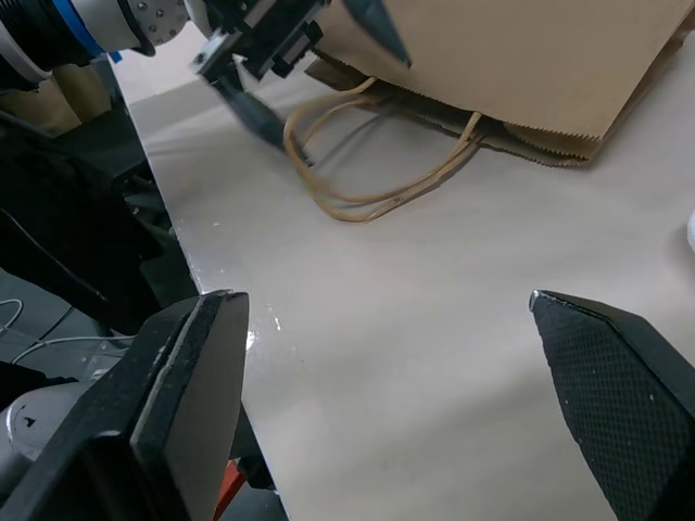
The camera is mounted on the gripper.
From the camera's viewpoint, the farther of the spot at pixel column 540, row 299 and the spot at pixel column 397, row 427 is the spot at pixel column 397, row 427.
Looking through the camera, the spot at pixel column 362, row 172 is about 254 mm away.
In camera coordinates, the spot at pixel column 480, row 175 has a depth of 231 mm.
